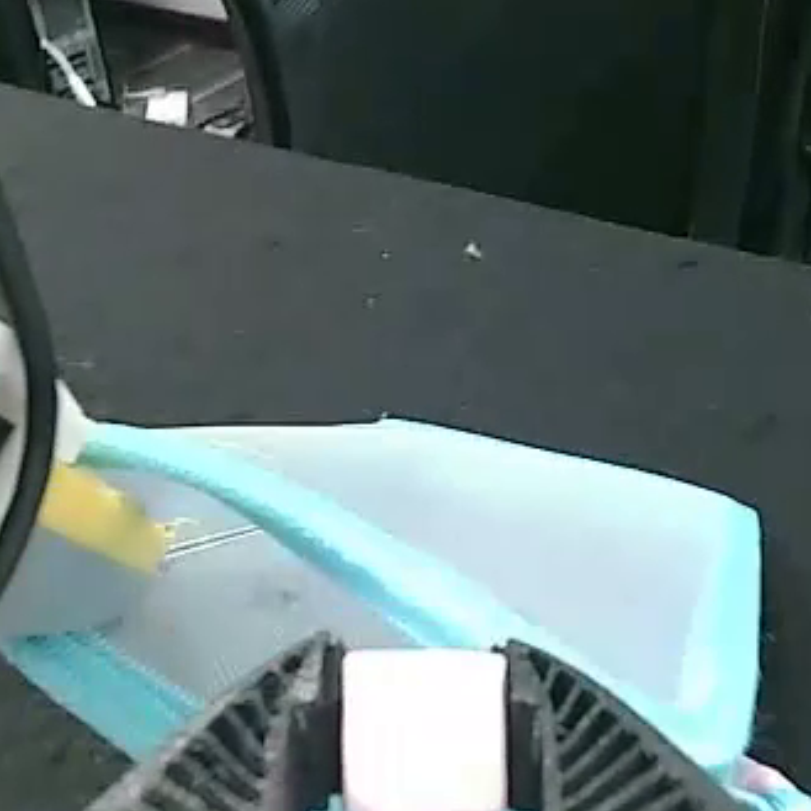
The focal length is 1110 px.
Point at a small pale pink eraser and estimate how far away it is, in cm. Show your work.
Location: (430, 738)
Edges: (341, 735), (506, 735)
Apparent size = 506 - 341 = 165 px
Real size: about 1.8 cm
Distance from the camera = focal length * real size / apparent size = 1110 * 1.8 / 165 = 12.1 cm
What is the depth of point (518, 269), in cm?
45.6
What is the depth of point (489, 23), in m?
0.777
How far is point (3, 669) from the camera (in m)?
0.300
